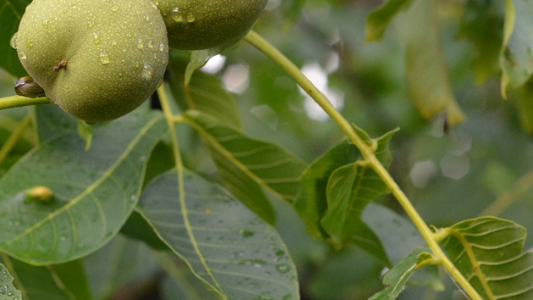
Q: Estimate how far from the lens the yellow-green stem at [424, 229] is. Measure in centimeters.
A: ~53.8 centimeters.
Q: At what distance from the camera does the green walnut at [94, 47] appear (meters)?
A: ~0.469 meters.
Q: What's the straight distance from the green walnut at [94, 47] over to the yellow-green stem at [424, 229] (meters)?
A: ~0.138 meters.
